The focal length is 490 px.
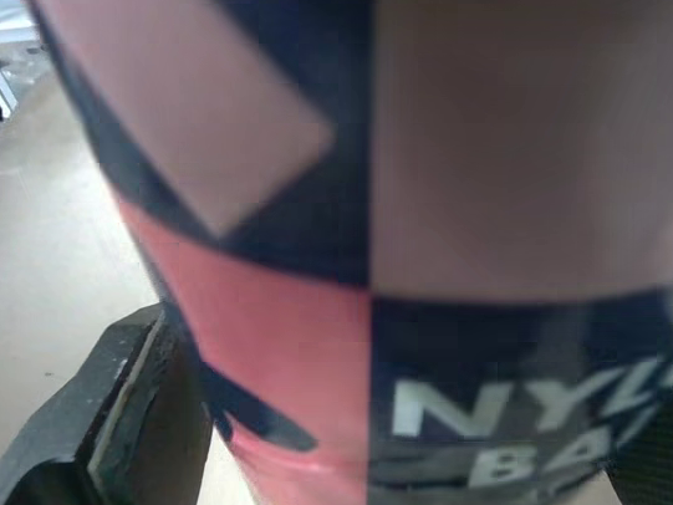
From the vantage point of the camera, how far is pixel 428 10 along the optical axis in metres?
0.037

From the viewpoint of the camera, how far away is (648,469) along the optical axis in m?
0.069

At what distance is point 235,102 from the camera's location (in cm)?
4.4

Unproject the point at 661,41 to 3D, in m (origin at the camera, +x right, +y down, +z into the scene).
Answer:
(0.027, -0.018, 0.041)

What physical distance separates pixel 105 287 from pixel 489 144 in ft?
0.525

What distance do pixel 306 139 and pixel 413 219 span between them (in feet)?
0.041

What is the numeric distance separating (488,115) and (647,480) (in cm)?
6.2

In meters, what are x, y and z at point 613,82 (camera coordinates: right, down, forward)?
(0.023, -0.014, 0.040)

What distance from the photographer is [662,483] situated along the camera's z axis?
66mm

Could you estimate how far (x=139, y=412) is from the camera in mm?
60

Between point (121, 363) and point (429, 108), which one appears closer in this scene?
point (429, 108)

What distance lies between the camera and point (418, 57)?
39 millimetres

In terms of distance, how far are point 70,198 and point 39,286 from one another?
0.050 metres

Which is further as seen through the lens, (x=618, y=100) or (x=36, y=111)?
(x=36, y=111)

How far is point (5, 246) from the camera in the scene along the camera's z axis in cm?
18.7

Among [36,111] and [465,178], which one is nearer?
[465,178]

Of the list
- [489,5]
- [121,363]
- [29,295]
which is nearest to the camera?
[489,5]

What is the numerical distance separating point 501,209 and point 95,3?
1.62 inches

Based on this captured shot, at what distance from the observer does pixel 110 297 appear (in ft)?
0.545

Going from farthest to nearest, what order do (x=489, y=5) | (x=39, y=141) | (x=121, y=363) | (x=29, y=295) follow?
(x=39, y=141) > (x=29, y=295) > (x=121, y=363) > (x=489, y=5)

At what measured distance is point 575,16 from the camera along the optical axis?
0.122 ft

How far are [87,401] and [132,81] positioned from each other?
0.127 feet

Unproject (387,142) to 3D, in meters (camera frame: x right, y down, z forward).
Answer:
(0.004, -0.010, 0.043)
